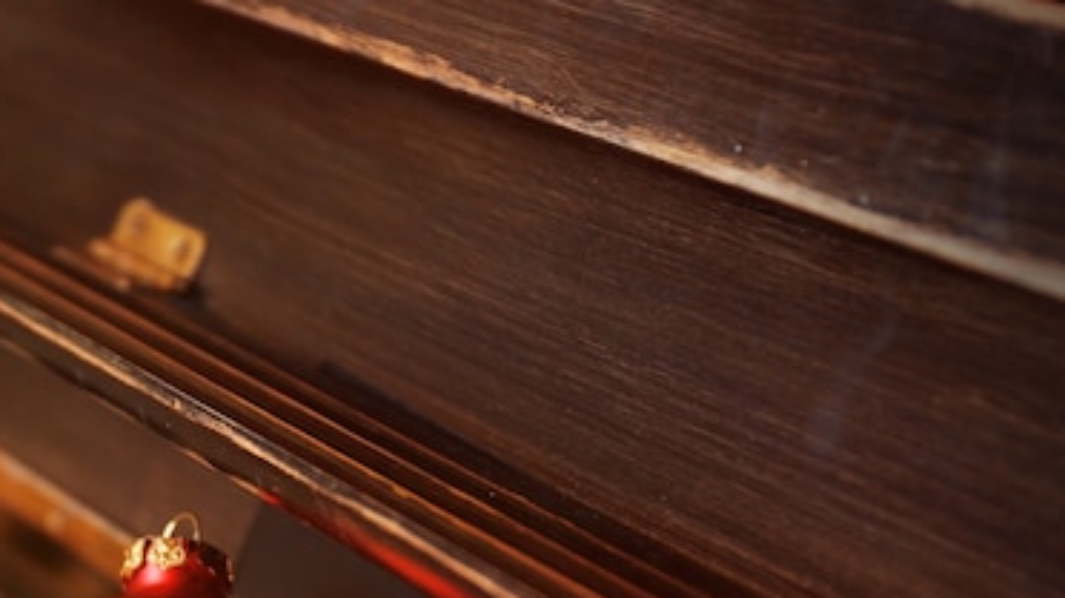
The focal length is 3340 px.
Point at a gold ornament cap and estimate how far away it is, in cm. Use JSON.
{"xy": [176, 562], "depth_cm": 46.9}
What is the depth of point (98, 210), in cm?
58.3
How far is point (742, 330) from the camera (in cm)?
46.4
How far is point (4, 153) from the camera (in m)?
0.608
